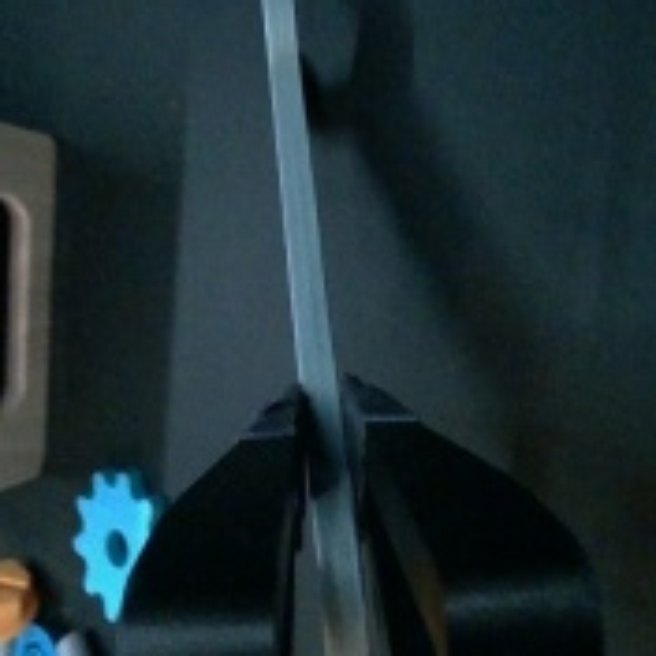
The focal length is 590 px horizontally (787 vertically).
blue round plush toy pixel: Not in the image
point (203, 374) distance from lens (centimetres): 23.2
range the blue cog at (117, 531) to point (83, 333) (centimetres): 6.8
